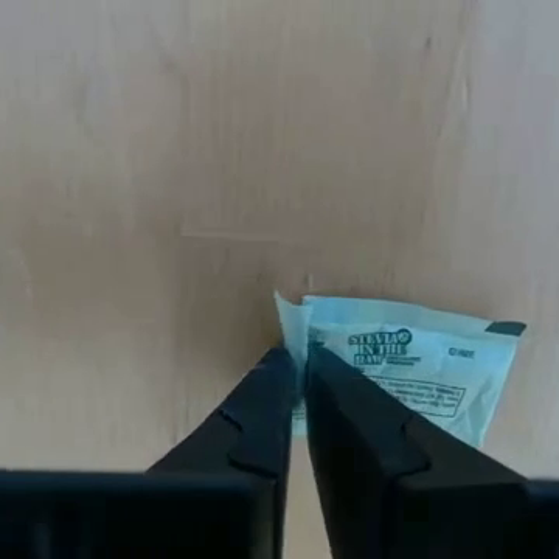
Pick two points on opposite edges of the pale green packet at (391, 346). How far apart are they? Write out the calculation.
Actual size ≈ 4.9 cm
Endpoints: (279, 307), (503, 386)
Apparent size = √((503 - 279)² + (386 - 307)²) = 238 px
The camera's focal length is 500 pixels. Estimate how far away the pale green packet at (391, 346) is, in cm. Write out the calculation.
Distance = focal length × actual size / apparent size = 500 × 4.9 / 238 = 10.3 cm
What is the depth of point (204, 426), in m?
0.069
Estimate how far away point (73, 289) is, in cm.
9.6
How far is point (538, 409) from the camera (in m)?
0.107
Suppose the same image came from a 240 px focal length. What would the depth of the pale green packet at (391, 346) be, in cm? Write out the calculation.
Distance = focal length × actual size / apparent size = 240 × 4.9 / 238 = 4.9 cm
